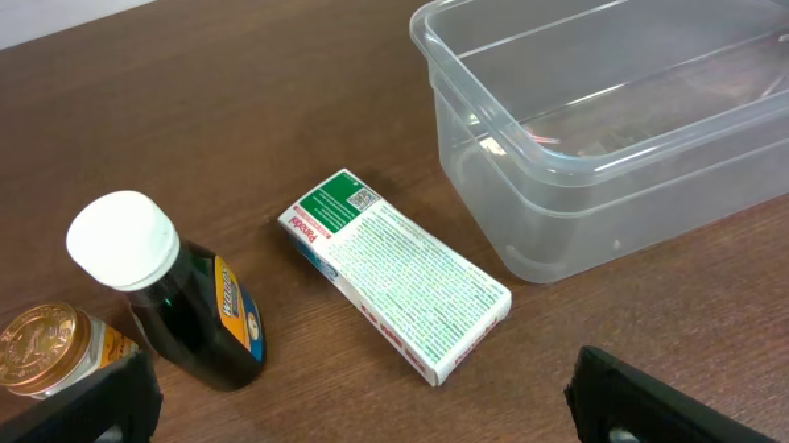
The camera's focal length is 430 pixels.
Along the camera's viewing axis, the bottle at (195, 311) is 16.4cm out.
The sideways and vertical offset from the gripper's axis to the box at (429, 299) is 2.8cm right and 4.8cm down.
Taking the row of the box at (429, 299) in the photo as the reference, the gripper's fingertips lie below it.
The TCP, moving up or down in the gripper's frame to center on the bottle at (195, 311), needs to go 3.1cm down.
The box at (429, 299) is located 10.7cm from the end effector's fingertips.
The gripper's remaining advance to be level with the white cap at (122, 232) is 5.1cm.
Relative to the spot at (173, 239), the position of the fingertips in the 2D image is lower.
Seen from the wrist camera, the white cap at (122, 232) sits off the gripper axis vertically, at 0.8cm up.
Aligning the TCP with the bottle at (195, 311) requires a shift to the left.
